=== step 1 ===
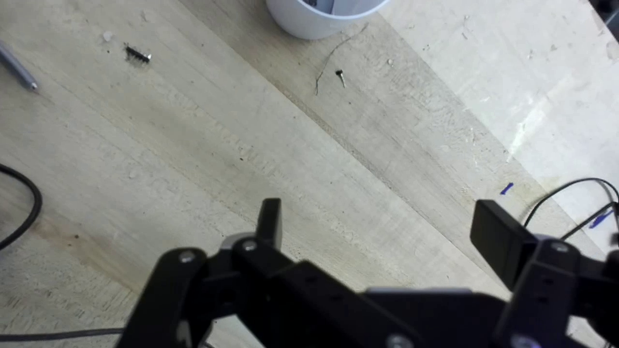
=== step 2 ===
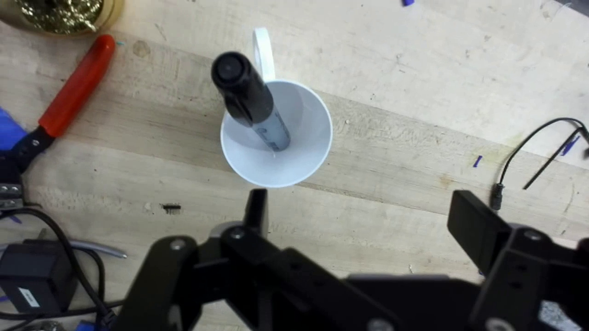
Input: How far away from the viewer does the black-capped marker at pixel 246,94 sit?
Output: About 16.0 cm
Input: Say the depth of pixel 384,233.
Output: About 37.4 cm
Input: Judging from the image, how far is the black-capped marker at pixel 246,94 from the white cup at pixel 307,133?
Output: About 10.2 cm
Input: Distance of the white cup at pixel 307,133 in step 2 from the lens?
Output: About 25.7 cm
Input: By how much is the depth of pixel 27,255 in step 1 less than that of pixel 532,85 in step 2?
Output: 8.9 cm
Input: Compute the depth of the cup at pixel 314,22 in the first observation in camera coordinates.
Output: About 19.5 cm
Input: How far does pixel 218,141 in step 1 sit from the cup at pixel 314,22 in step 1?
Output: About 11.1 cm
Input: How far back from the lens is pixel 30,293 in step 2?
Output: About 26.7 cm
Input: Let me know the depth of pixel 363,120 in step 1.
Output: About 27.8 cm
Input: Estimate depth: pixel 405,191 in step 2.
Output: About 35.7 cm
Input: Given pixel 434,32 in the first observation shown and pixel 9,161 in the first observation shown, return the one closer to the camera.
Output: Pixel 9,161 in the first observation shown
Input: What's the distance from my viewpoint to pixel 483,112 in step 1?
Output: About 29.8 cm
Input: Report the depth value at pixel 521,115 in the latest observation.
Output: About 34.8 cm
